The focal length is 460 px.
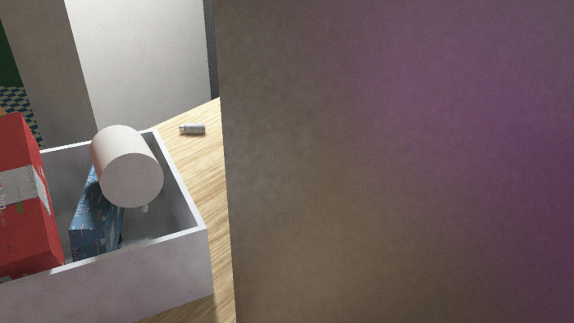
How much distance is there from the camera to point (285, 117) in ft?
1.072

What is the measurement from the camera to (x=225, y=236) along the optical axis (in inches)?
28.31

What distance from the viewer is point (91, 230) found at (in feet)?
1.808

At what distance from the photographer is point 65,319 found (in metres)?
0.538

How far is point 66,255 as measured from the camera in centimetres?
67.8

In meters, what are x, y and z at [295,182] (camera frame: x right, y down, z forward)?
(0.007, 0.016, 0.355)

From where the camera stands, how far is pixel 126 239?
706 mm

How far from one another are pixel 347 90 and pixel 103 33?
1.623 metres

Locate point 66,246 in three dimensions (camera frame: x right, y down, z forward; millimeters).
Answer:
(-325, 126, 693)

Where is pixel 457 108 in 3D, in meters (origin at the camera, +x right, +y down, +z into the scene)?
(0.106, -0.033, 0.283)

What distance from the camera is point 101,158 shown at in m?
0.580

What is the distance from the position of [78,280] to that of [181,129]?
48.6 cm

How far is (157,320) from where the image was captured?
1.936 feet

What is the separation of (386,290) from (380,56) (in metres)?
0.207

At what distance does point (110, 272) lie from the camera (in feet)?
1.741

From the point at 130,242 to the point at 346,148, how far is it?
0.486 meters
